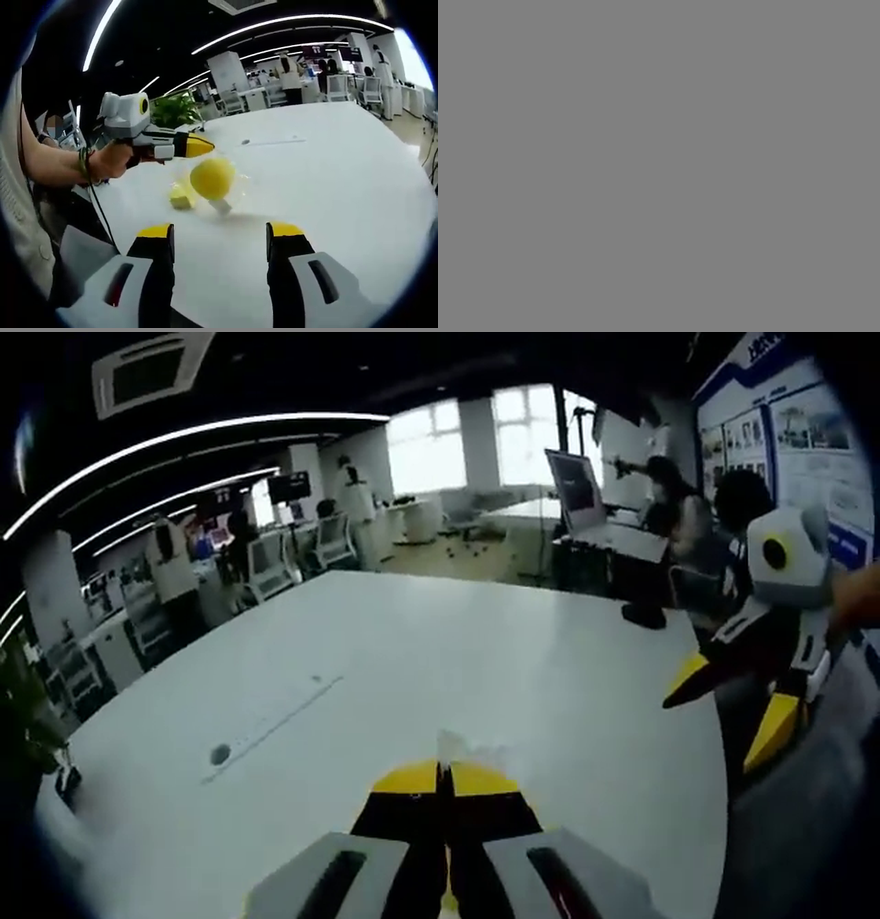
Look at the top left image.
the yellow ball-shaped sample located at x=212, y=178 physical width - 8.4 cm
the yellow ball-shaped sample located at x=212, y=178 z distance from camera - 25.1 cm
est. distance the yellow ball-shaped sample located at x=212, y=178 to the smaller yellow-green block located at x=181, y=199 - 15.3 cm
